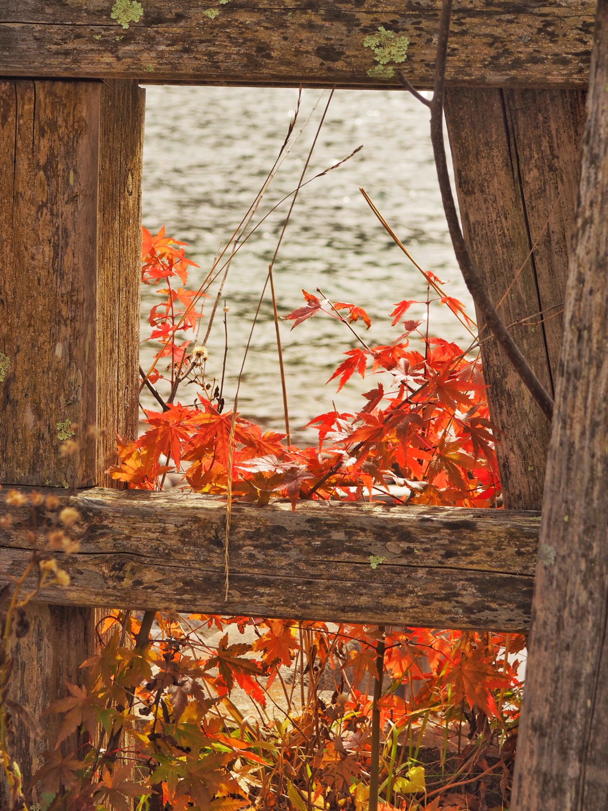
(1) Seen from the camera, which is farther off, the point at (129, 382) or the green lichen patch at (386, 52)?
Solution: The point at (129, 382), it's more distant.
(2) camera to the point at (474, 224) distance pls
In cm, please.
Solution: Depth: 120.5 cm.
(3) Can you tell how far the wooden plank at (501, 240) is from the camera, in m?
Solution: It's 1.203 m away.
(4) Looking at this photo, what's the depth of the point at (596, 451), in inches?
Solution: Estimated at 37.6 in.
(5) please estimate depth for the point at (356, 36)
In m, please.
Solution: The depth is 1.148 m.
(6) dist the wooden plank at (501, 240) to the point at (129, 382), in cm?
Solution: Approximately 44.5 cm.
